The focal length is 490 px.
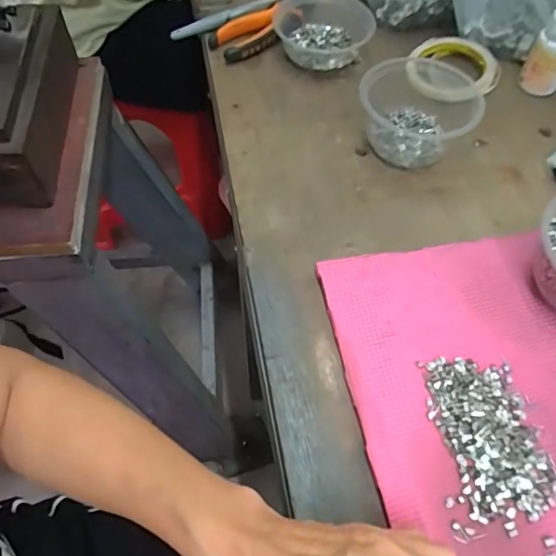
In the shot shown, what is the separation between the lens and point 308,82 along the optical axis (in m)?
0.557

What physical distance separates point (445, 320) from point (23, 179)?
414 mm

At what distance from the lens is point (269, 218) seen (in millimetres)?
452

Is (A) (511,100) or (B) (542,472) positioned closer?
(B) (542,472)

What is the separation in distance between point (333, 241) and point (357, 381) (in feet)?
0.438

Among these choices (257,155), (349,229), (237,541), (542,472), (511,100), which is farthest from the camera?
(511,100)

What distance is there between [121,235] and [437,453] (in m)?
1.056

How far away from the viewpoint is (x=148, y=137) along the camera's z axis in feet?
4.569

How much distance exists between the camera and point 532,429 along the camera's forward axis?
34.8cm

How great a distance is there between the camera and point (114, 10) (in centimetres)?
77.7

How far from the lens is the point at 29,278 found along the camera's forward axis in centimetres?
52.3

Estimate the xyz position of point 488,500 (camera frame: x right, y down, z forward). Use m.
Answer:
(0.138, 0.146, 0.322)

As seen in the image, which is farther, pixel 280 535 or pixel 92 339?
pixel 92 339

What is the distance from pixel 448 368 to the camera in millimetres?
368

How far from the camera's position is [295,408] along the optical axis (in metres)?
0.365

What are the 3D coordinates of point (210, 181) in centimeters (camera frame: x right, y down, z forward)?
(-15.3, -21.7, 109.1)

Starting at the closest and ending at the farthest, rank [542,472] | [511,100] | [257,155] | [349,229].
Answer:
[542,472]
[349,229]
[257,155]
[511,100]

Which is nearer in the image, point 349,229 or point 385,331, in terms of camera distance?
point 385,331

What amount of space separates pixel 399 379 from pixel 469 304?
9.1 centimetres

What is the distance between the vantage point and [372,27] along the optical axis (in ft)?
1.791

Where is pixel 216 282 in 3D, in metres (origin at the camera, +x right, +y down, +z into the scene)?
(-0.141, 0.009, 1.119)

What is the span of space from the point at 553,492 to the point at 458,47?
1.560ft

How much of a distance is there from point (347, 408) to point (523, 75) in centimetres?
43.6
